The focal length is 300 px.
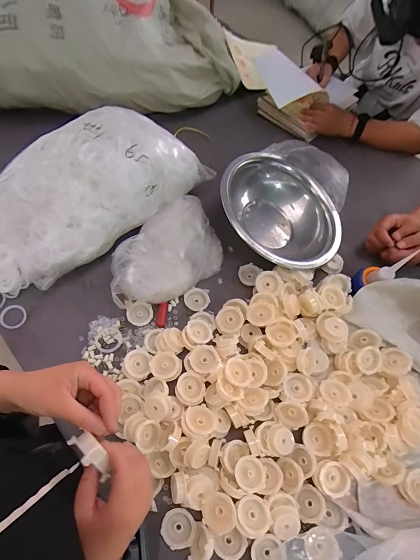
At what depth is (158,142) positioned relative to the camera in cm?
67.9

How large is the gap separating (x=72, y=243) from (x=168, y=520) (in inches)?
21.32

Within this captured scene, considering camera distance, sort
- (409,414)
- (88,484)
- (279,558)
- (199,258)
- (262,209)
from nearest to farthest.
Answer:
(88,484) → (279,558) → (409,414) → (199,258) → (262,209)

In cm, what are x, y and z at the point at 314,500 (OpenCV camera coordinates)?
(17.6, 38.2, 48.8)

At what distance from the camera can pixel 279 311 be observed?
0.635 meters

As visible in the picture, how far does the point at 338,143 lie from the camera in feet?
3.301

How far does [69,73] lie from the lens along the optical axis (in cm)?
78.6

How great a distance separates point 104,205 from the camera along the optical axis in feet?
2.042

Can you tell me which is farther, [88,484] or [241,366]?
[241,366]

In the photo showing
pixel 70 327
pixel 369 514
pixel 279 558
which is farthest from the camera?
pixel 70 327

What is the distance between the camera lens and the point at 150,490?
0.265 meters

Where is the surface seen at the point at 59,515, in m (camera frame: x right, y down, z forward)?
(-0.169, 0.265, 0.284)

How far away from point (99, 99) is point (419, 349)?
3.202 ft

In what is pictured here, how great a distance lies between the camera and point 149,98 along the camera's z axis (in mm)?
886

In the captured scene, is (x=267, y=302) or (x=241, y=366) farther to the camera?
(x=267, y=302)

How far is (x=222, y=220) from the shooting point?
2.564ft

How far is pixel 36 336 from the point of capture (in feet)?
1.948

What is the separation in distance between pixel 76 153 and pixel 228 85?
0.602 meters

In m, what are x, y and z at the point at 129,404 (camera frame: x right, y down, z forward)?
(-0.151, 0.234, 0.511)

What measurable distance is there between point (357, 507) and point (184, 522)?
11.46 inches

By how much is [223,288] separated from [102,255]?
0.287 m

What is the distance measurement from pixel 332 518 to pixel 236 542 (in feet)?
0.557

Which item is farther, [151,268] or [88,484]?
[151,268]
